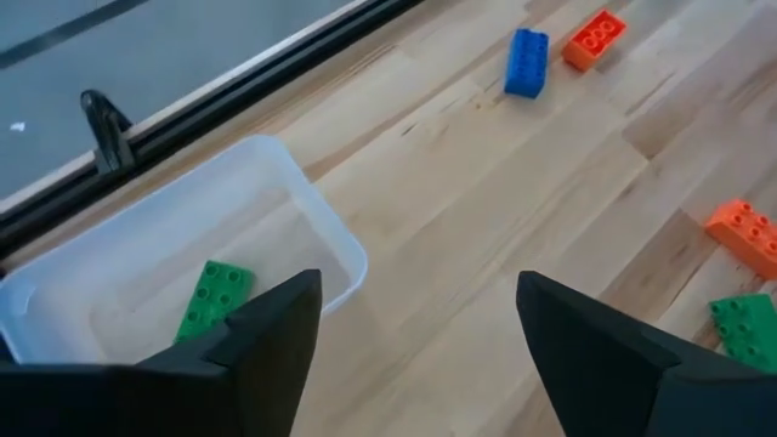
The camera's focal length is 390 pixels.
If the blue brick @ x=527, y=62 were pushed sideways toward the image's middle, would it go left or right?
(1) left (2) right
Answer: 1
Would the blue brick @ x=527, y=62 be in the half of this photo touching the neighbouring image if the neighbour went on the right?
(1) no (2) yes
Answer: 2
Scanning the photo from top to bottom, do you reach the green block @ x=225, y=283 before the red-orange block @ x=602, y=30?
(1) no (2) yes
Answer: 1
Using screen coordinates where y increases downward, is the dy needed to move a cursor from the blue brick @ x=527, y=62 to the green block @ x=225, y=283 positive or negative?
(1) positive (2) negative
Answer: 1
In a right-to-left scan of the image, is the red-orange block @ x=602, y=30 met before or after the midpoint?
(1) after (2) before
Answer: 2
